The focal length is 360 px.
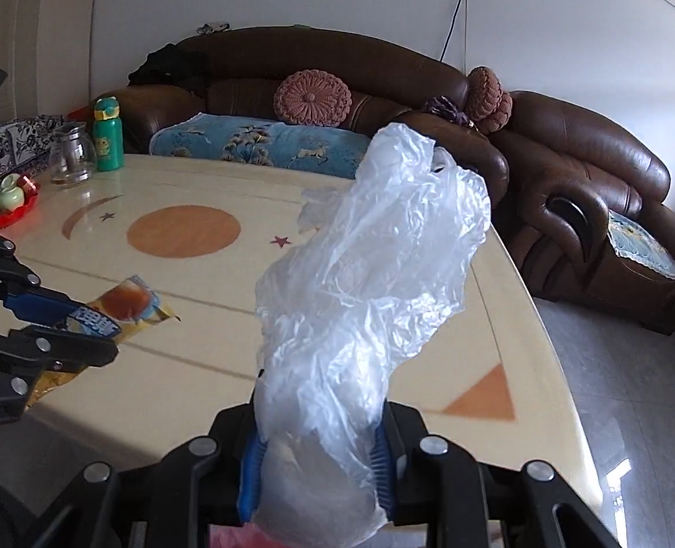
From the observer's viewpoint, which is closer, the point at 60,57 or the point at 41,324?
the point at 41,324

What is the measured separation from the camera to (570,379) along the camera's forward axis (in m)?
1.069

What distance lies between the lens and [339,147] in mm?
1299

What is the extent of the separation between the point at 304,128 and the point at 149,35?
1531mm

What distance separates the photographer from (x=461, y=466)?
0.214 ft

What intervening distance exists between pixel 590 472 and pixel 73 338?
502 mm

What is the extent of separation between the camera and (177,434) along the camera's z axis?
0.287 metres

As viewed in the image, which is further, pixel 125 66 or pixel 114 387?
pixel 125 66

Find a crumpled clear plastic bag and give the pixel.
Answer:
[365,296]

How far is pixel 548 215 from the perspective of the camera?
122.6 centimetres

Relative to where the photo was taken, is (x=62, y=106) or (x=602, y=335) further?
(x=62, y=106)

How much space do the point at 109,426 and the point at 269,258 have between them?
1.133ft

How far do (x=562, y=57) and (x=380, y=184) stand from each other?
234.2 centimetres

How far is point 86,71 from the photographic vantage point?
189.9 centimetres

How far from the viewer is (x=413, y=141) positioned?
109mm

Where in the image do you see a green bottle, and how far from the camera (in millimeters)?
(108, 135), 735 millimeters

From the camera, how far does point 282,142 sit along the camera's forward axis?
1.287m

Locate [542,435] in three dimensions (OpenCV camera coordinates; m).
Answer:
(0.247, 0.188, 0.342)

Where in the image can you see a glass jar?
(72, 158)

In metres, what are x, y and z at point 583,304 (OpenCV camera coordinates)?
(1.203, 0.130, 1.439)

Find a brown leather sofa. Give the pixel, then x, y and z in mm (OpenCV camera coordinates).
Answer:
[581,181], at (987, -385, 1163)
